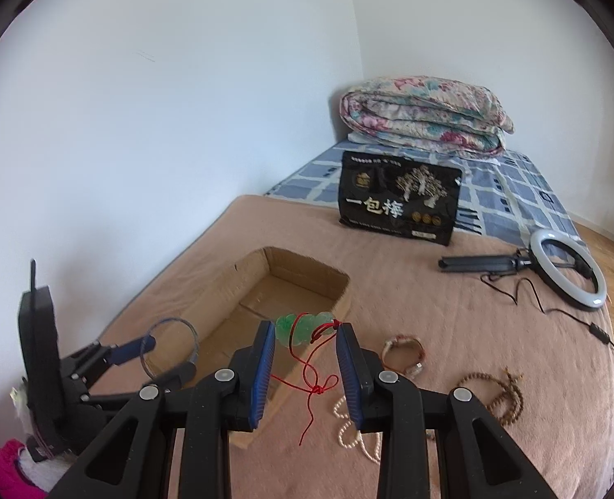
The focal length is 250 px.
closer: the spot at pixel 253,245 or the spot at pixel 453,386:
The spot at pixel 453,386
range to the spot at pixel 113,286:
399 millimetres
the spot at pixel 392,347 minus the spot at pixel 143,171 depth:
-110 millimetres
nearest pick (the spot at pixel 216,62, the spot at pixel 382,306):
The spot at pixel 382,306
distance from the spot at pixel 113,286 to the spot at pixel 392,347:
520 millimetres
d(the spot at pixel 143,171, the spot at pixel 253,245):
285 millimetres
